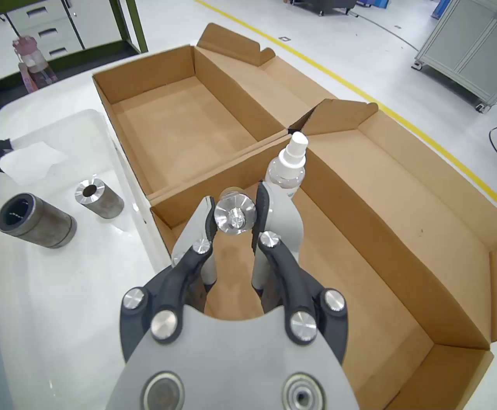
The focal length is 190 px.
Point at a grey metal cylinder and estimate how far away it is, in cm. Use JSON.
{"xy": [99, 196], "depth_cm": 23.2}
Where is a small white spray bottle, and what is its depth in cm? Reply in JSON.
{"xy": [287, 168], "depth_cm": 17.7}
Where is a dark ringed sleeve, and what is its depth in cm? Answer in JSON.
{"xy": [37, 219], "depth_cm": 20.5}
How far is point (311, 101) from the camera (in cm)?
43.6
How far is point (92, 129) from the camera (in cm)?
25.3
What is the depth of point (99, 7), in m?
1.214
